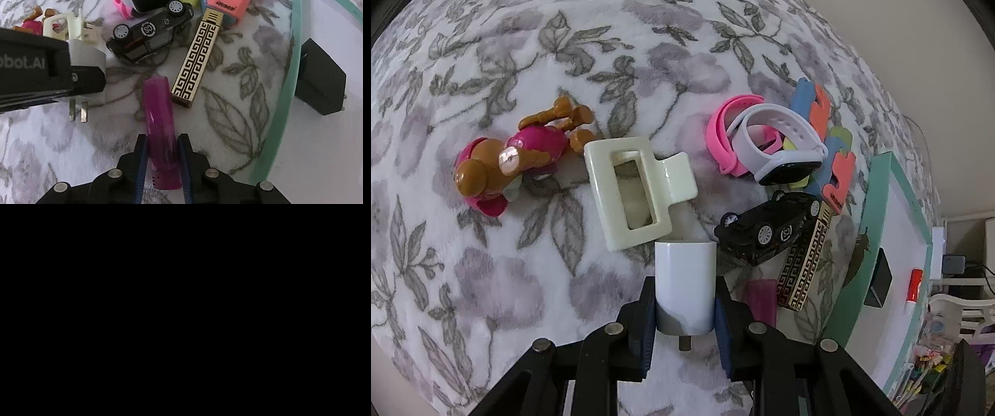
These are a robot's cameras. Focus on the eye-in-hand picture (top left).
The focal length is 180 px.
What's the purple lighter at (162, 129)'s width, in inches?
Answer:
0.7 inches
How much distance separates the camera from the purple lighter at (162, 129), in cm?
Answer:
It's 11.7 centimetres away.
